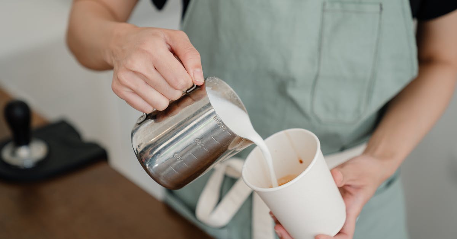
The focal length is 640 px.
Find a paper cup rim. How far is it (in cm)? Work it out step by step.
Location: (296, 178)
Opposite edges: (247, 185), (320, 141)
Size in pixels = √((320 - 247)² + (185 - 141)²) = 85 px
Actual size ≈ 7.6 cm
Depth = focal length × actual size / size in pixels = 640 × 7.6 / 85 = 57.2 cm
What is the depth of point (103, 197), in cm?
83.8
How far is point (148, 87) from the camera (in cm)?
58.5
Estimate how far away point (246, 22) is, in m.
0.753
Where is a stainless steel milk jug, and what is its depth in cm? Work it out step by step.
Location: (186, 136)
Opposite edges: (144, 168), (238, 97)
Size in pixels = √((238 - 144)² + (168 - 97)²) = 118 px
Actual size ≈ 11.0 cm
Depth = focal length × actual size / size in pixels = 640 × 11.0 / 118 = 59.7 cm
